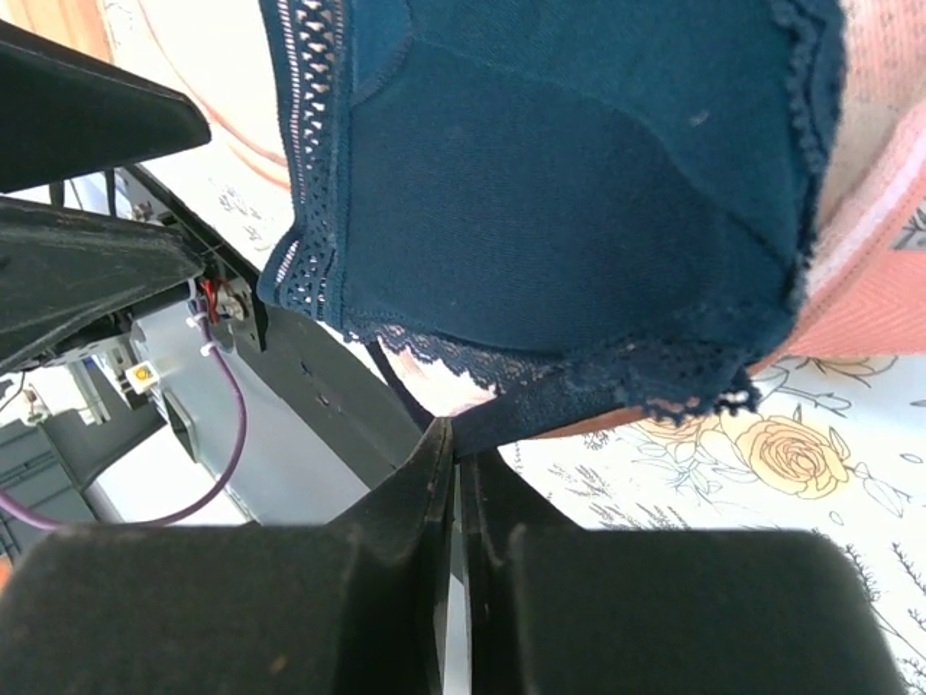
What advance is still needed to bring the fingertips level with the dark navy blue fabric bra located at (554, 196)? Answer in cm. Roughly is fine.
I'd say 2 cm.
teleop check: sideways distance from claw to the dark navy blue fabric bra located at (554, 196)? Answer in cm. Roughly is fine.
For the dark navy blue fabric bra located at (554, 196): 2 cm to the right.
